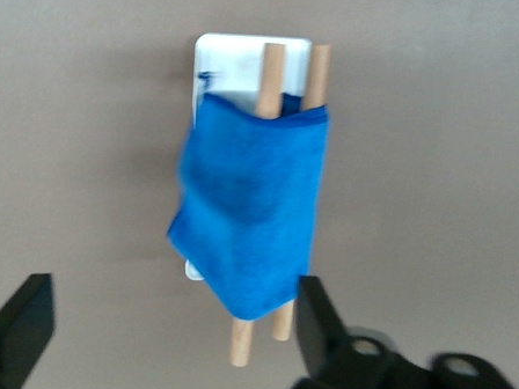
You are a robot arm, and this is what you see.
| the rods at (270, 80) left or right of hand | right |
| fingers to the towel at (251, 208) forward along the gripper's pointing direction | 14.2cm |
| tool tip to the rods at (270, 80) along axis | 14.5cm |
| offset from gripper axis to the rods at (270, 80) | right: 5.5cm, up: 8.8cm |
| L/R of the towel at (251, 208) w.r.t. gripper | right |
